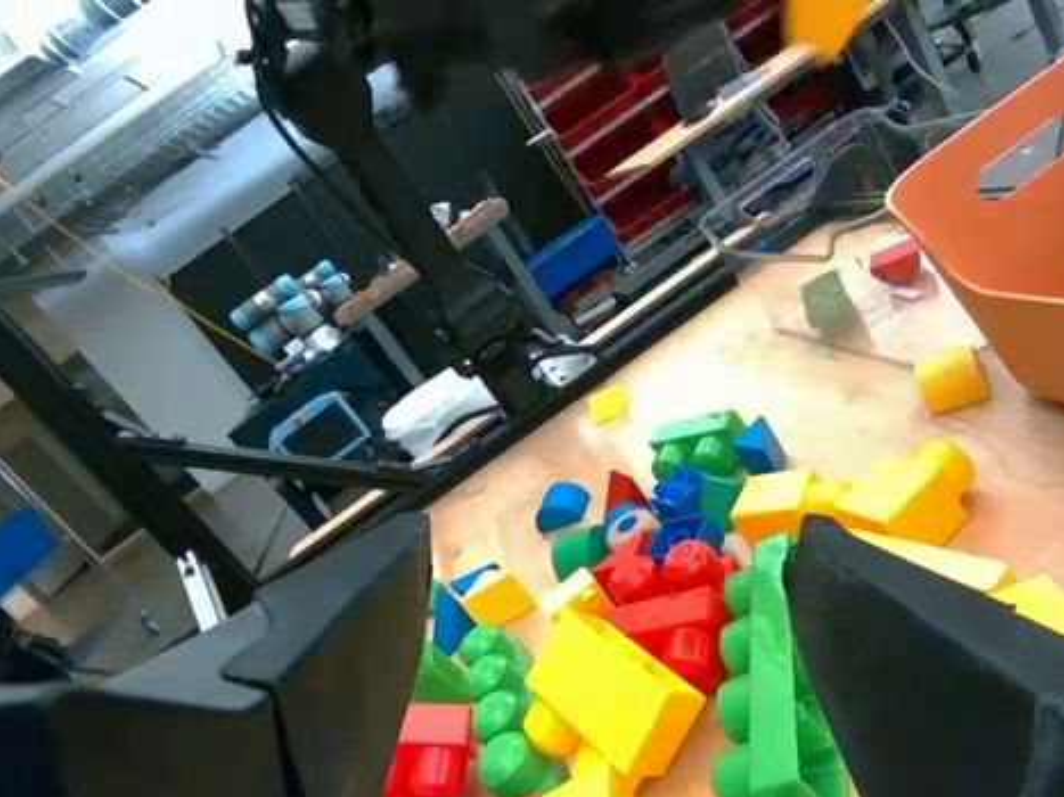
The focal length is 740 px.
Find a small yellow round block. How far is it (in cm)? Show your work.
Pixel: (948, 372)
Endpoints: (942, 352), (961, 406)
Size in pixels = sqrt((961 - 942)**2 + (406 - 352)**2) = 57 px
True size ~ 3.0 cm
Depth = focal length * true size / size in pixels = 740 * 3.0 / 57 = 38.9 cm
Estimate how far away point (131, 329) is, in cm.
434.0
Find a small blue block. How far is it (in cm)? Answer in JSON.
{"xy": [757, 445], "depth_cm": 42.5}
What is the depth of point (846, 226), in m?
0.714
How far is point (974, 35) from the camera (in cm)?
345.5
